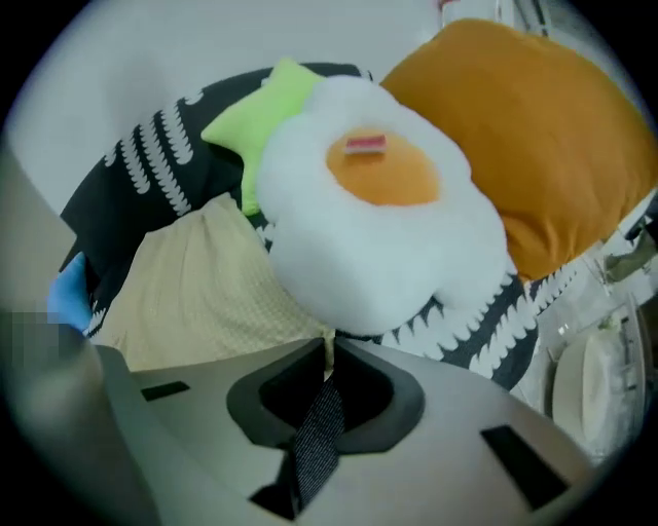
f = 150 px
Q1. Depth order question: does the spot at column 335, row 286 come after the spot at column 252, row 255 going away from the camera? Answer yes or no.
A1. No

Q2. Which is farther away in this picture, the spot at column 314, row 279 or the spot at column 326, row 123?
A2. The spot at column 326, row 123

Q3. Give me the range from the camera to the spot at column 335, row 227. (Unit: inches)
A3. 5 inches

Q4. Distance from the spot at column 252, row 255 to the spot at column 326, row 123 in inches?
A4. 7 inches

